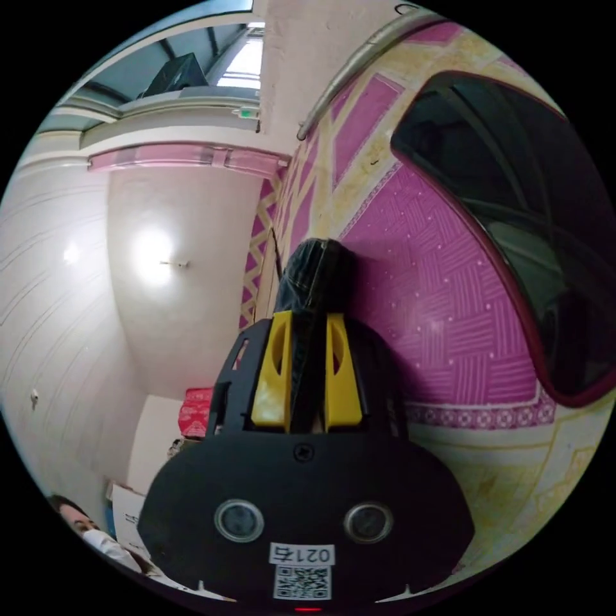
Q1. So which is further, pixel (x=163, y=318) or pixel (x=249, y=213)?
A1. pixel (x=163, y=318)

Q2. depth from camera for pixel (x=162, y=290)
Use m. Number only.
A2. 2.02

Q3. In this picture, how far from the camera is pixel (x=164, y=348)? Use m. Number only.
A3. 2.55

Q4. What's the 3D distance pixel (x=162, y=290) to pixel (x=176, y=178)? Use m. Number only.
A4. 1.49

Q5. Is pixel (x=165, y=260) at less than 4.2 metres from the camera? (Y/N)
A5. Y

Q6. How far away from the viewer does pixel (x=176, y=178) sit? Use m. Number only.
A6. 1.35

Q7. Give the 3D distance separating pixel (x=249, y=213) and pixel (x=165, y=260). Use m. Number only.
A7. 1.25

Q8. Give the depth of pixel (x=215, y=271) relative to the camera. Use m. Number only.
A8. 2.11

